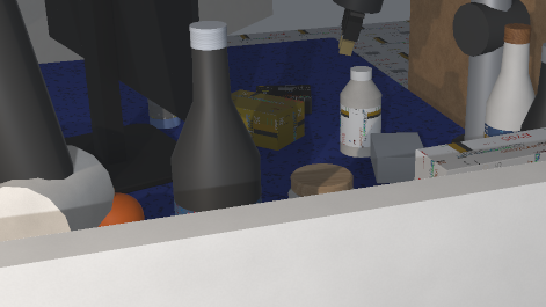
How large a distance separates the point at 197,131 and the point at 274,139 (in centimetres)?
54.6

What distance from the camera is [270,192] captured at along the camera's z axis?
3.775 feet

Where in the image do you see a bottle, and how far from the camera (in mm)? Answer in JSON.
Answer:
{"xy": [359, 112], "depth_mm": 1231}

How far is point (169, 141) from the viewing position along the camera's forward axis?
4.278 feet

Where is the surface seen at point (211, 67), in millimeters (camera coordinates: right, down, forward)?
(-49, -69, 728)

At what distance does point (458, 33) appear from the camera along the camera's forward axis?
1.143 metres

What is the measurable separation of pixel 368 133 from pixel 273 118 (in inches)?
5.42

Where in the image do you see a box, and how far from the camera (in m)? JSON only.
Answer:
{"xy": [270, 118], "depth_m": 1.274}

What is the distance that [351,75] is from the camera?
123.5 cm

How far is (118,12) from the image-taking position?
1.147 metres

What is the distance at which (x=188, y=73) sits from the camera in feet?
3.296

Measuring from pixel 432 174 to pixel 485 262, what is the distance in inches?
18.29

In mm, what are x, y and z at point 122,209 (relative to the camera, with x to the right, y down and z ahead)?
(-166, 62, 1002)

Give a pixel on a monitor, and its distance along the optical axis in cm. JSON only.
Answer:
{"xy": [122, 6], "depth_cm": 113.2}

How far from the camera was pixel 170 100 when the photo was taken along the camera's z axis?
1064 millimetres

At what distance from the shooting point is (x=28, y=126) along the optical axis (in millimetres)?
668
